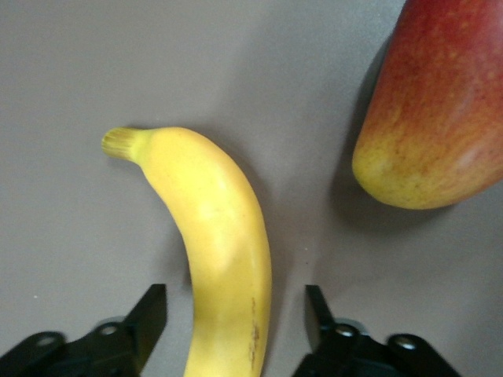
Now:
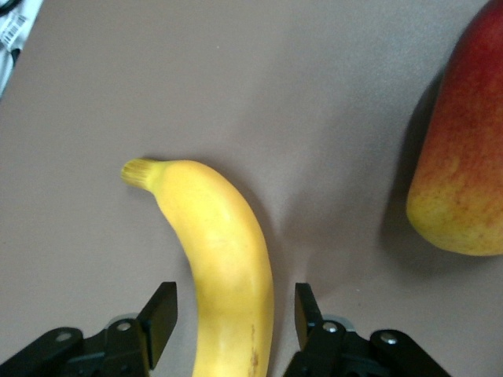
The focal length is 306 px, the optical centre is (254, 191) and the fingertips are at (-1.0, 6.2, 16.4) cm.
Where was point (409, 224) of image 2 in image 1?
[353, 177]
